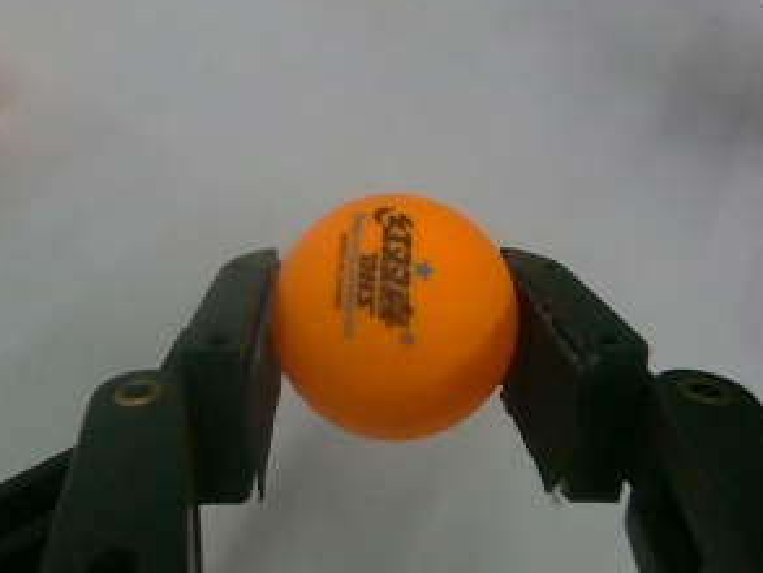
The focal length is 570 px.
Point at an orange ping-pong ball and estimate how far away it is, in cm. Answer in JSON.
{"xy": [397, 300], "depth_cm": 6.8}
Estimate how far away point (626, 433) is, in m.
0.070
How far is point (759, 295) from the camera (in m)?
0.224
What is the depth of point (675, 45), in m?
0.310
